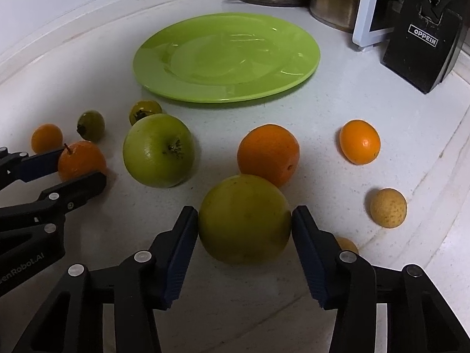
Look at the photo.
### If a loop walks image rows from top to bottom, which of the green fruit @ (x=159, y=145) or the yellow-green round fruit @ (x=244, y=215) does it hit first?
Options: the green fruit | the yellow-green round fruit
the green fruit

### If the image were rotated 180 degrees, which side would the green fruit @ (x=159, y=145) be on, left or right?
Options: left | right
right

### Which way does the green fruit @ (x=159, y=145) travel if it's shoved outward, away from the photo's middle, left or right?
Options: left | right
left

